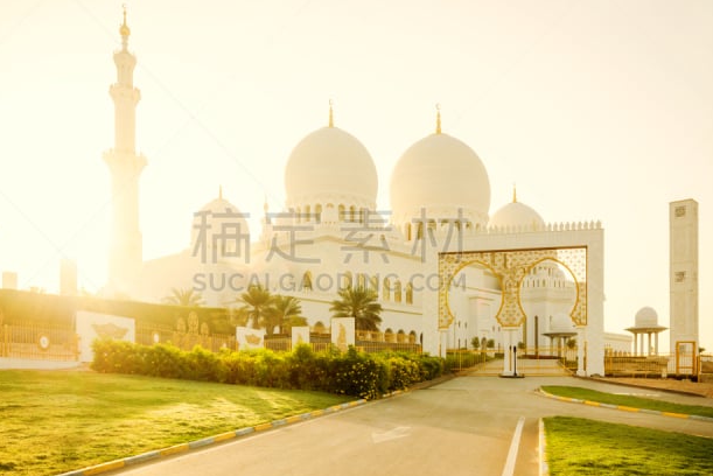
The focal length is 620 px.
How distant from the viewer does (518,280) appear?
3209 cm

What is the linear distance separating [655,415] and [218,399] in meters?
9.93

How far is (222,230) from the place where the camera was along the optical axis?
52.4 metres

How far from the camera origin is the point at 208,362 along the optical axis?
63.7 feet

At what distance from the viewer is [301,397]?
16.1m

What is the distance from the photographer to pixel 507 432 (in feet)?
38.1

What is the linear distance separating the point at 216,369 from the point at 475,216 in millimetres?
37410

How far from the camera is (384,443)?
394 inches

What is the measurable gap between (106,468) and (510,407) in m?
11.1

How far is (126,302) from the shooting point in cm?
3008

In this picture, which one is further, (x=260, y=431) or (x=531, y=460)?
(x=260, y=431)

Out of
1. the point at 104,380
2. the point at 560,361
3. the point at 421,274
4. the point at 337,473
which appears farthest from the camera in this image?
the point at 421,274

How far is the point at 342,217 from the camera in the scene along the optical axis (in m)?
49.4

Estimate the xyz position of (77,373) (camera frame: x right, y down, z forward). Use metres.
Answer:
(-8.11, 3.96, 17.69)

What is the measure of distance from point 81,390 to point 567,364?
29628mm

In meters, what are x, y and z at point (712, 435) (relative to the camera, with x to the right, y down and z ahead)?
(6.26, 3.49, 11.18)

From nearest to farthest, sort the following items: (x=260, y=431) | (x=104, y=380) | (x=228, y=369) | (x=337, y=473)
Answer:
(x=337, y=473)
(x=260, y=431)
(x=104, y=380)
(x=228, y=369)

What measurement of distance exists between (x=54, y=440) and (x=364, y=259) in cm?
3808

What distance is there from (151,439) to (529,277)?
55346 millimetres

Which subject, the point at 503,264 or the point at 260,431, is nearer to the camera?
the point at 260,431

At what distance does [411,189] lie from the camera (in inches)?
2124

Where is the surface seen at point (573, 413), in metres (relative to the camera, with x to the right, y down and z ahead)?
(5.04, 4.09, 14.63)

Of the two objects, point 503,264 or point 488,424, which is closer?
point 488,424
